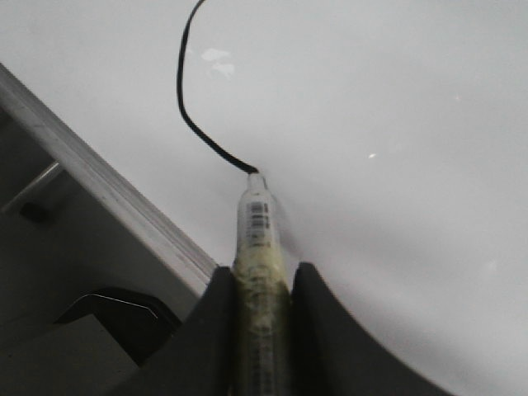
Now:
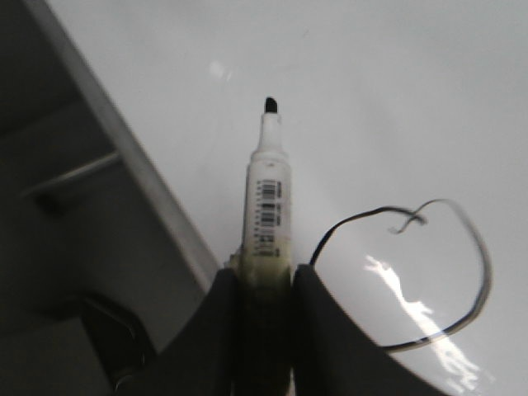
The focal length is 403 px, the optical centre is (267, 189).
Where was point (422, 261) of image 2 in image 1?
out of view
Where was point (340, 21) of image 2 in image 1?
out of view
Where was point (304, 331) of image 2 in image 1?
on the gripper
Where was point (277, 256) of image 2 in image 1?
moved
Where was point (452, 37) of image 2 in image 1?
out of view
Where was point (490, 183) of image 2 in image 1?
out of view
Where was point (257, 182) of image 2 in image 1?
moved
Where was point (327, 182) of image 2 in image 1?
out of view
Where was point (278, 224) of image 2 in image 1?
moved
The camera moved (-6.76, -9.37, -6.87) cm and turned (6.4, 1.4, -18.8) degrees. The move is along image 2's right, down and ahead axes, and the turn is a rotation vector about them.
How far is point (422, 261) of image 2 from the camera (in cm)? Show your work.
Match in image 1: out of view, so can't triangulate
Depth by eye ≈ 22.3 cm
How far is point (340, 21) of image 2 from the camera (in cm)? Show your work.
Match in image 1: out of view, so can't triangulate
Depth by eye ≈ 24.4 cm
